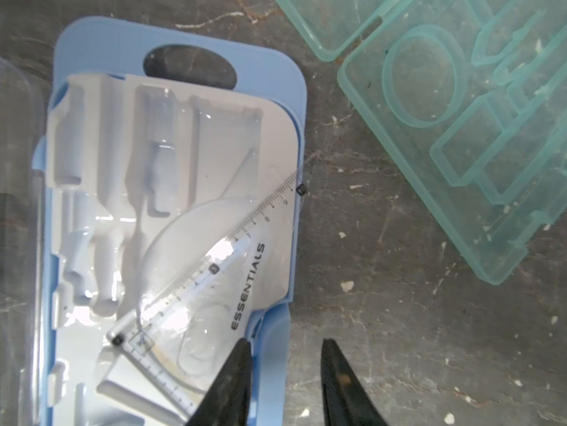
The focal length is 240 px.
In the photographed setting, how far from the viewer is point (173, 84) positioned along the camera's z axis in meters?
0.094

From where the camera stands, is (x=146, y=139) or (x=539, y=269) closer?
(x=146, y=139)

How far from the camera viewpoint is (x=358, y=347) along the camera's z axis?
5.43 inches

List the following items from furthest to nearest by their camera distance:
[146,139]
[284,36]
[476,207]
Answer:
[476,207] → [284,36] → [146,139]

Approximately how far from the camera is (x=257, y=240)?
0.104 m

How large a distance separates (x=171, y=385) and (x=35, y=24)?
15.7 cm

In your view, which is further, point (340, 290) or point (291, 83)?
point (340, 290)

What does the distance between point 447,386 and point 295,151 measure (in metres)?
0.169

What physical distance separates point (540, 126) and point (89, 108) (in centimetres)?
24.1

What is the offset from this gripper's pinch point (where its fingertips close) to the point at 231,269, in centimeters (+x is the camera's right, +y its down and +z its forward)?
(-2.6, -2.8, 0.9)

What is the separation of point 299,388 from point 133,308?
0.096m

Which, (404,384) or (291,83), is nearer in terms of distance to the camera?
(291,83)

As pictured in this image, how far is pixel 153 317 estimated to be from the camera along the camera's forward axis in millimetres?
104

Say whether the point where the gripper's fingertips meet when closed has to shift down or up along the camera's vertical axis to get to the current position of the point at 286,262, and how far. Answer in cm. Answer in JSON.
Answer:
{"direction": "up", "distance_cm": 3.0}

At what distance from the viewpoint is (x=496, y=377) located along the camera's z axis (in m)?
0.155

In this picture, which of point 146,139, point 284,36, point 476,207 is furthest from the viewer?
point 476,207

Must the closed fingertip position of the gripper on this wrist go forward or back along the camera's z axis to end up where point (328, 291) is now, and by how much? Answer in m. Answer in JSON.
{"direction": "forward", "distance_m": 0.038}

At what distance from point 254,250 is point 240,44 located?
85 mm

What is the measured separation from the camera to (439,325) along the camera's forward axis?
0.146 m

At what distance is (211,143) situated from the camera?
10.2 centimetres

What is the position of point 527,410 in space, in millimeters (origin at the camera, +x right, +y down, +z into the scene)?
(171, 128, 161)

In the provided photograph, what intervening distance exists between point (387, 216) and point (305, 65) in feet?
0.289

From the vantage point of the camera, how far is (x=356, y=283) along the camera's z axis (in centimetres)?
13.5

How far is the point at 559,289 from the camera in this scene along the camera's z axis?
0.158m

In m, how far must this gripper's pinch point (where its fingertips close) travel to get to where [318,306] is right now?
0.041

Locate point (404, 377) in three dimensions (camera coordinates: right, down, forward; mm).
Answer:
(74, 94, 144)

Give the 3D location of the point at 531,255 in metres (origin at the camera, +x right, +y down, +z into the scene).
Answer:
(0.164, 0.026, 0.153)
